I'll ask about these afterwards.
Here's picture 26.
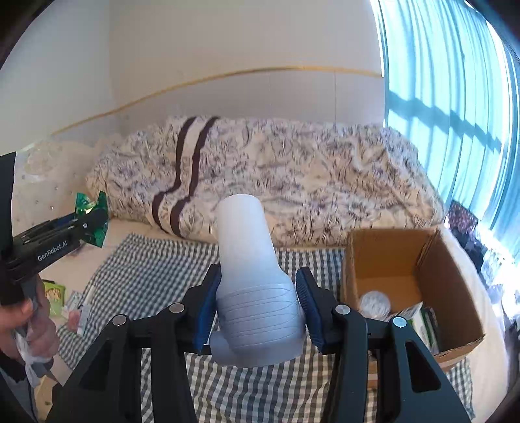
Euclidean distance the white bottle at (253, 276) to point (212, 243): 532 millimeters.
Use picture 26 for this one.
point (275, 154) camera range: 764 millimeters.
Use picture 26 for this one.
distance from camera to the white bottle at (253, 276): 90 millimeters.
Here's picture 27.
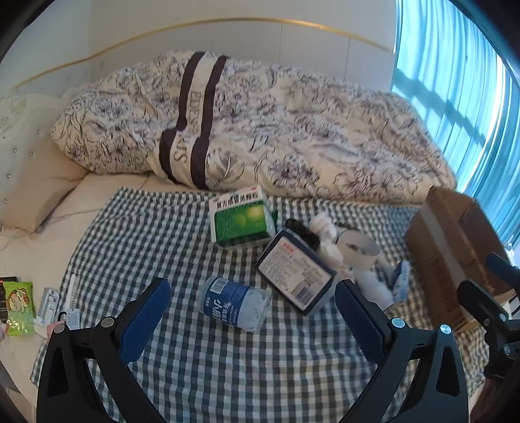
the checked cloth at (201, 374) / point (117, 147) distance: 563 millimeters.
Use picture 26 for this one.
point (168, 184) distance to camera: 818 millimeters.
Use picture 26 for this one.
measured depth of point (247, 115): 1161 millimeters.
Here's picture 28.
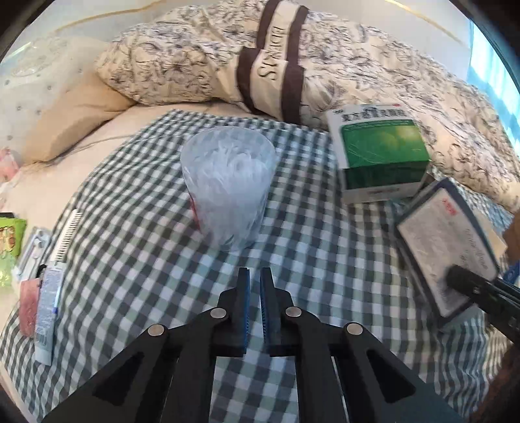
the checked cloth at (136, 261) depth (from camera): 159 millimeters.
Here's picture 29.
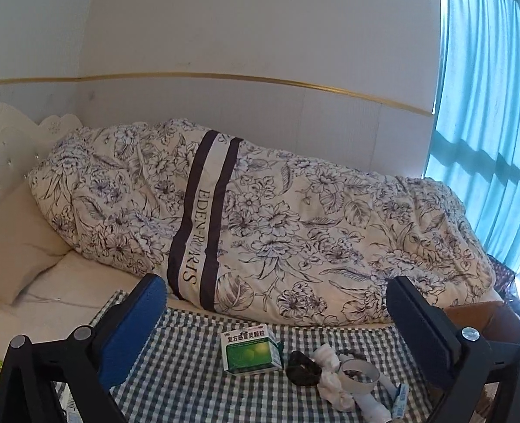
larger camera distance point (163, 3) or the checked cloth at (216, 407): Point (163, 3).
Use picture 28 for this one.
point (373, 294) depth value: 139 millimeters.
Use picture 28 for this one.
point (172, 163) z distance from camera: 244 millimeters.
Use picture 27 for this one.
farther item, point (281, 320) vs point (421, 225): Point (421, 225).
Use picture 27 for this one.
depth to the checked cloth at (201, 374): 209 millimeters.
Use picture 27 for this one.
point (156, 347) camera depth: 228 millimeters.
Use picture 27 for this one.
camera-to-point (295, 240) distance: 300 millimeters.
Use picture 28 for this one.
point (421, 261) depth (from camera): 135 millimeters.
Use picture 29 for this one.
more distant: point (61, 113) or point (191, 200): Point (61, 113).
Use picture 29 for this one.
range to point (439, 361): 61 millimeters.
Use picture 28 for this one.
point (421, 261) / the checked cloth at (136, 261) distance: 264 millimeters.
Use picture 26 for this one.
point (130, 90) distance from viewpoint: 1150 millimeters.
